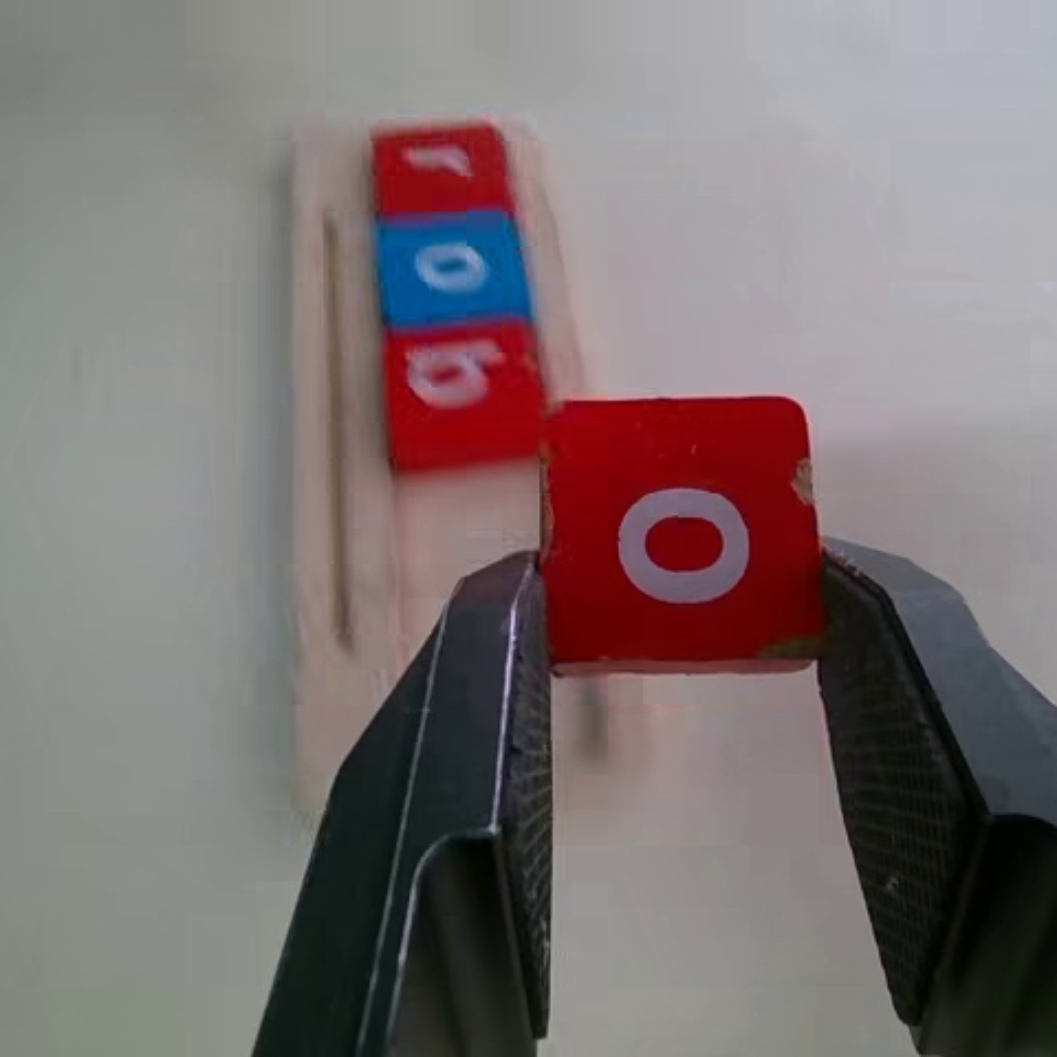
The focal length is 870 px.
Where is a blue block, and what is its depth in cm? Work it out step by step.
Position in the image: (448, 265)
Edge pixels: (380, 274), (522, 263)
Size in the image = √((522 − 380)² + (274 − 263)²) = 142 px
Physical size ≈ 3.1 cm
Distance from the camera = focal length × physical size / size in the image = 870 × 3.1 / 142 = 19.0 cm
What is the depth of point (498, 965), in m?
0.07
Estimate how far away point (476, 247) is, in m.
0.19
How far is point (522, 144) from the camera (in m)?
0.22
